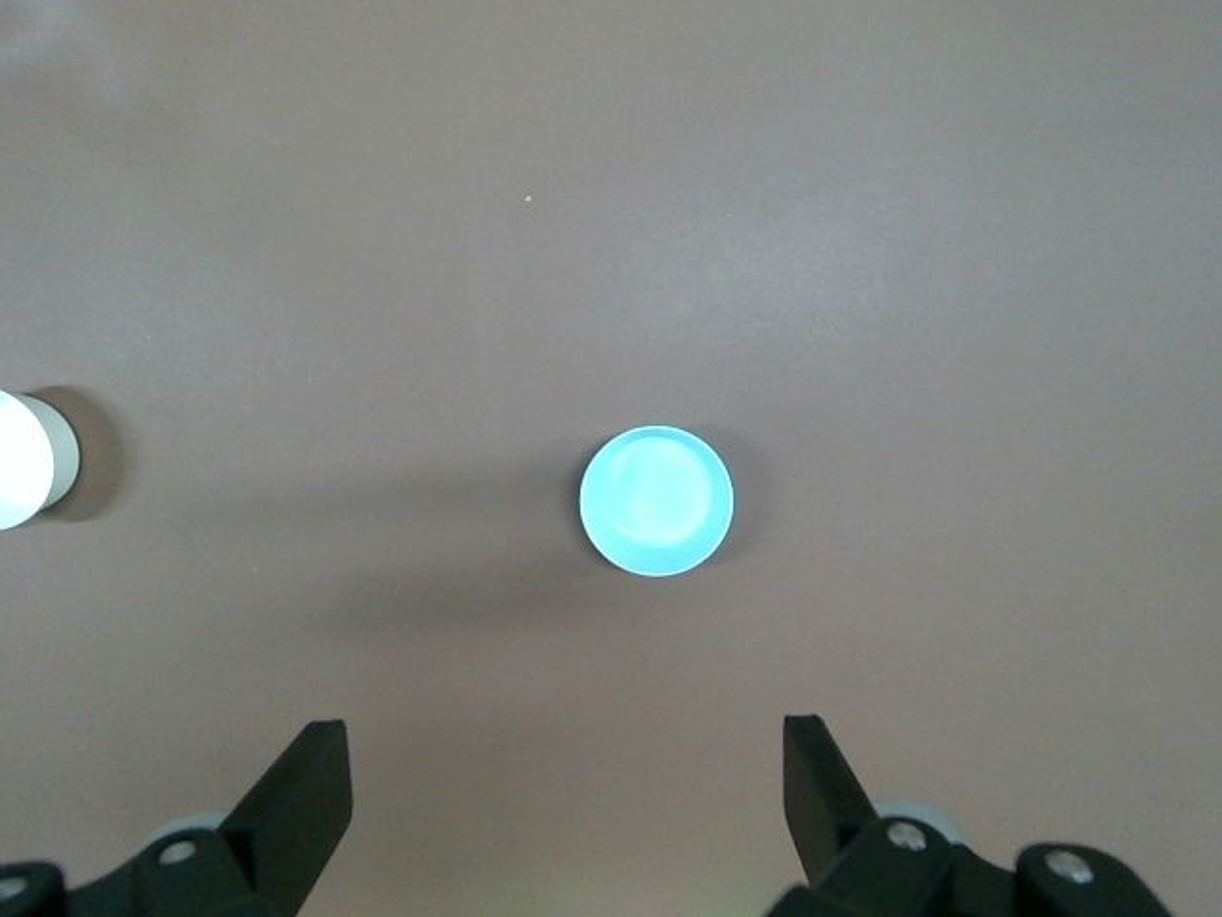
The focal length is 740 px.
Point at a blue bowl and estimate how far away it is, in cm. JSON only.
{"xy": [657, 503], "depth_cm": 61.7}
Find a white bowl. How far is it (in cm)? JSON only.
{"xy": [21, 461], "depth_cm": 58.9}
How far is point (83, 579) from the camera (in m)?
0.66
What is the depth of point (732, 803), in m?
0.66
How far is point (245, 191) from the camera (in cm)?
60.8
